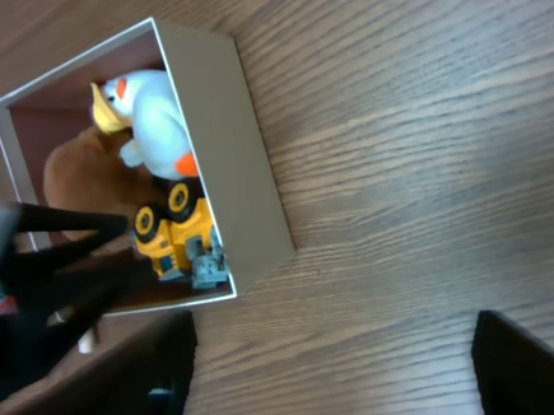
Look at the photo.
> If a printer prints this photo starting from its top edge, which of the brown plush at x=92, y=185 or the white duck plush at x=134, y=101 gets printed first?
the white duck plush
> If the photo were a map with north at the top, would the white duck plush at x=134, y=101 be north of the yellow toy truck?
yes
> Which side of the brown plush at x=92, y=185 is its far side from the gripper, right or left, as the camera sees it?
left
